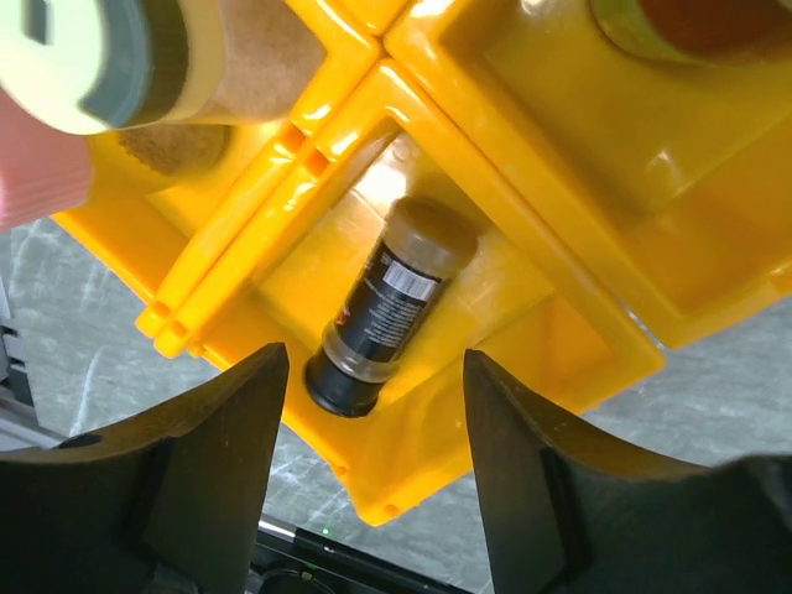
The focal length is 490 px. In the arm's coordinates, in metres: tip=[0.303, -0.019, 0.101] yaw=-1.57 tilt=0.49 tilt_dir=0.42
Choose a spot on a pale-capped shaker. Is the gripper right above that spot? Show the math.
Pale-capped shaker: pixel (74, 56)
Spot straight below the gripper: (404, 298)
Error right in the image ≈ -0.064 m
Error up in the image ≈ 0.083 m
Image right, in the arm's axes = (cos(yaw), sin(yaw)) = (cos(-1.57), sin(-1.57)) = (0.001, -1.000)
Image up, in the arm's axes = (-sin(yaw), cos(yaw)) = (1.000, 0.001)
Move = error right * image right + error up * image up = -0.064 * (0.001, -1.000) + 0.083 * (1.000, 0.001) = (0.083, 0.064) m
Target = tip + move = (0.303, -0.019) + (0.083, 0.064) = (0.386, 0.045) m
Length of the move = sqrt(0.083^2 + 0.064^2) = 0.105 m
Lined up (within 0.02 m)? 0.105 >= 0.02, so no
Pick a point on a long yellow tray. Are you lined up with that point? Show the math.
Long yellow tray: pixel (582, 359)
Spot straight below the gripper: (404, 298)
Error right in the image ≈ 0.064 m
Error up in the image ≈ -0.005 m
Image right, in the arm's axes = (cos(yaw), sin(yaw)) = (cos(-1.57), sin(-1.57)) = (0.001, -1.000)
Image up, in the arm's axes = (-sin(yaw), cos(yaw)) = (1.000, 0.001)
Move = error right * image right + error up * image up = 0.064 * (0.001, -1.000) + (-0.005) * (1.000, 0.001) = (-0.005, -0.064) m
Target = tip + move = (0.303, -0.019) + (-0.005, -0.064) = (0.298, -0.083) m
Length of the move = sqrt((-0.005)^2 + (-0.064)^2) = 0.064 m
Lined up (within 0.02 m)? 0.064 >= 0.02, so no
